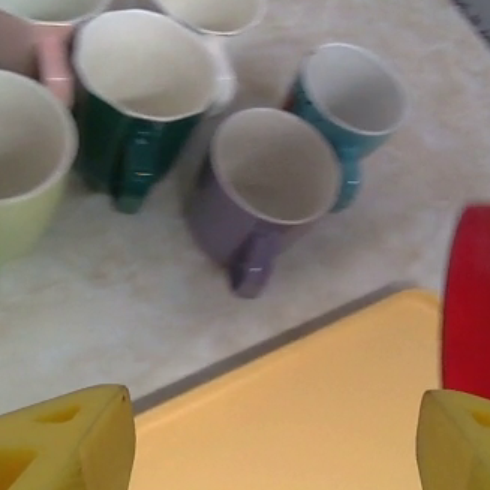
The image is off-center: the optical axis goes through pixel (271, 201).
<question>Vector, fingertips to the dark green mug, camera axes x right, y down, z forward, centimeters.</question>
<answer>(-8.0, -11.8, 28.0)</answer>
